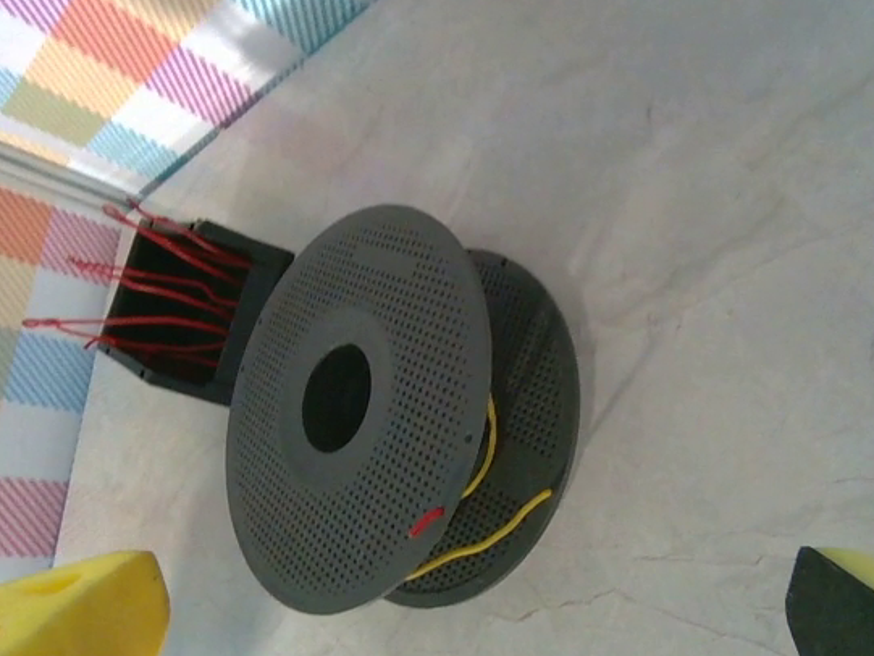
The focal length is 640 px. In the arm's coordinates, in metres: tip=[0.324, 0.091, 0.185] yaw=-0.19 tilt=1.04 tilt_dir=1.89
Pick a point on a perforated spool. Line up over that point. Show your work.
Perforated spool: pixel (386, 285)
Spot straight below the gripper: (804, 593)
Gap right in the picture: about -0.141 m
Gap up in the picture: about 0.140 m
Picture right, in the arm's axes = (cos(yaw), sin(yaw)) = (cos(-0.19), sin(-0.19)) = (0.982, -0.189)
Picture up, in the arm's axes = (-sin(yaw), cos(yaw)) = (0.189, 0.982)
Move = gap right * picture right + gap up * picture up = -0.141 * (0.982, -0.189) + 0.140 * (0.189, 0.982) = (-0.112, 0.164) m
New position = tip + move = (0.324, 0.091) + (-0.112, 0.164) = (0.212, 0.255) m
Length of the move = sqrt((-0.112)^2 + 0.164^2) = 0.199 m
Already lined up (within 0.02 m)? 0.199 >= 0.02, so no
